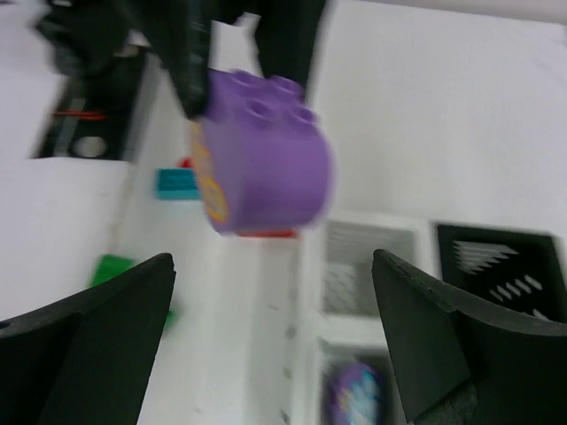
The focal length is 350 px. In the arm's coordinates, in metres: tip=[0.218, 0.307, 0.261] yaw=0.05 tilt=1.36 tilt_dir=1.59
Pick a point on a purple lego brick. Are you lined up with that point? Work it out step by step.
Purple lego brick: pixel (268, 152)
Going straight down, the gripper lands at: (273, 260)
Gap right in the image: about -0.006 m
Gap up in the image: about 0.010 m
Image right, in the arm's axes = (cos(yaw), sin(yaw)) = (cos(0.05), sin(0.05)) = (0.999, 0.050)
Image up, in the arm's axes = (-sin(yaw), cos(yaw)) = (-0.050, 0.999)
Move = gap right * image right + gap up * image up = -0.006 * (0.999, 0.050) + 0.010 * (-0.050, 0.999) = (-0.006, 0.010) m
Target = tip + move = (0.218, 0.307) + (-0.006, 0.010) = (0.212, 0.317) m
Distance to move = sqrt((-0.006)^2 + 0.010^2) = 0.012 m
Lined up (within 0.02 m)? 0.012 < 0.02, so yes
